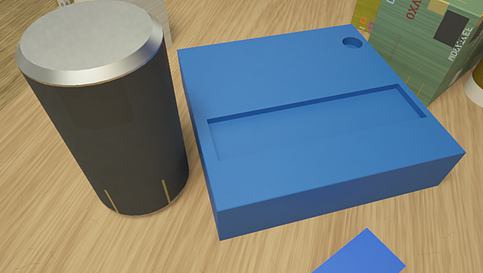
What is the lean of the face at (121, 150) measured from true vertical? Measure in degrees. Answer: 0
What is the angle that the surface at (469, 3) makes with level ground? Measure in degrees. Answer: 0
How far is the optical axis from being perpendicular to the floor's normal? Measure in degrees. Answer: 50
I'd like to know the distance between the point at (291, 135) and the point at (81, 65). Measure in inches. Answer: 5
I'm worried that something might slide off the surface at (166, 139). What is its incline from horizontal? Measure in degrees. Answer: 90
